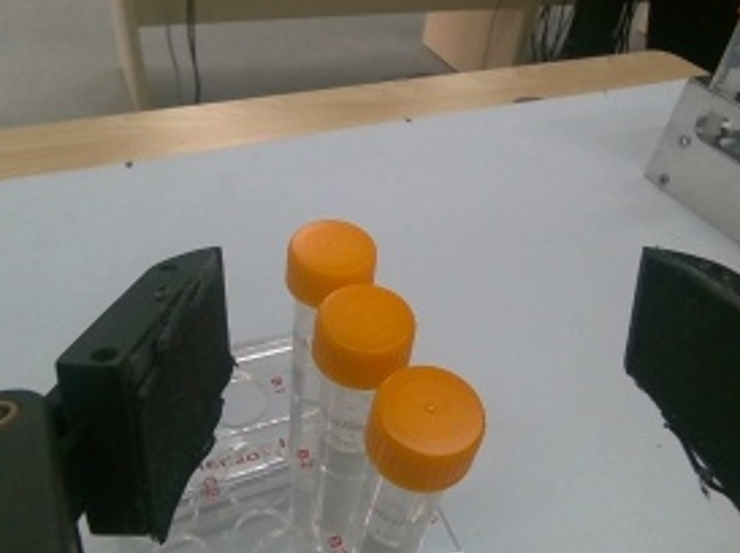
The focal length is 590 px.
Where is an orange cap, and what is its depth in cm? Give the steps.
Position in the image: (426, 416)
Opposite edges: (405, 485), (444, 370)
Size in the image = sqrt((444 - 405)^2 + (485 - 370)^2) = 121 px
Real size: about 2.2 cm
Depth = focal length * real size / size in the image = 590 * 2.2 / 121 = 10.7 cm
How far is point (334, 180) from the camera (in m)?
0.373
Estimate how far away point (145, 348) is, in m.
0.068
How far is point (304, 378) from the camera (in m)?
0.156
